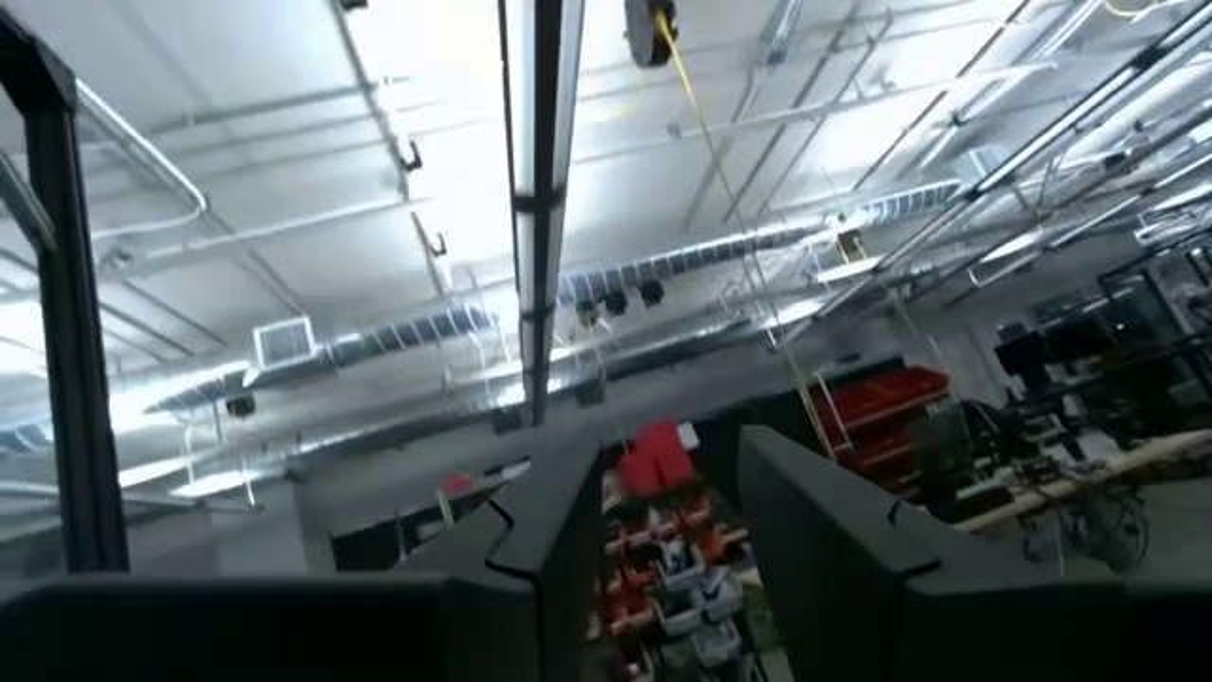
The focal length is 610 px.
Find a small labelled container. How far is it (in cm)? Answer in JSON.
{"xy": [716, 641], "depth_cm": 207.1}
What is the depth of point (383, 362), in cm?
423.1
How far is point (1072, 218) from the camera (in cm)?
484.8
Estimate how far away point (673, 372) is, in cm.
498.1
